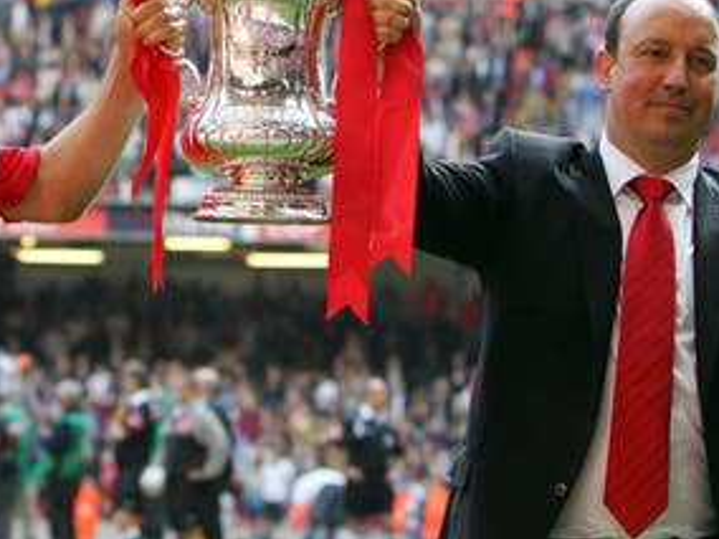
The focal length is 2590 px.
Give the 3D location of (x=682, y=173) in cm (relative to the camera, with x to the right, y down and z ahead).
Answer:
(67, -20, 545)

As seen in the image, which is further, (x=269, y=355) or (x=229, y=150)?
(x=269, y=355)

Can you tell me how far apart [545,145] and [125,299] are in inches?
1259

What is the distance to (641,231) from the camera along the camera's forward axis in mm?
5320

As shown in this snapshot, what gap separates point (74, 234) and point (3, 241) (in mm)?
1368

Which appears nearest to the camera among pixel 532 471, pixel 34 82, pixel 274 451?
pixel 532 471

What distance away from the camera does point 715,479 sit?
16.9 ft

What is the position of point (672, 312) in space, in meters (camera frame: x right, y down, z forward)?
(0.62, 0.09, 5.24)

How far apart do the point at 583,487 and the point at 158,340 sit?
3108 centimetres

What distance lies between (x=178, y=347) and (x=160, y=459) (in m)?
13.4

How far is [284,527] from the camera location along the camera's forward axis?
31.1m

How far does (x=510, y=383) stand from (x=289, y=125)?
773 millimetres

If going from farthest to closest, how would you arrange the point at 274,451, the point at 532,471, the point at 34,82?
the point at 34,82 → the point at 274,451 → the point at 532,471

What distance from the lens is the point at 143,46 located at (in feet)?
17.0

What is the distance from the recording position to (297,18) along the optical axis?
5.68m

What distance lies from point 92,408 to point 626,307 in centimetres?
2729

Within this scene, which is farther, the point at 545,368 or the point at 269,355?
the point at 269,355

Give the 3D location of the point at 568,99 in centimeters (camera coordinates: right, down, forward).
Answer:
(286, -233, 3577)

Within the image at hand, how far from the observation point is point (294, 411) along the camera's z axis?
32.8 m

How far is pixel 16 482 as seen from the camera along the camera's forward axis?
25.7m

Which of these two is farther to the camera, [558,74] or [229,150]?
[558,74]

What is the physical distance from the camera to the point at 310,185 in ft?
18.7

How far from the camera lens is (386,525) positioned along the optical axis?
22465mm
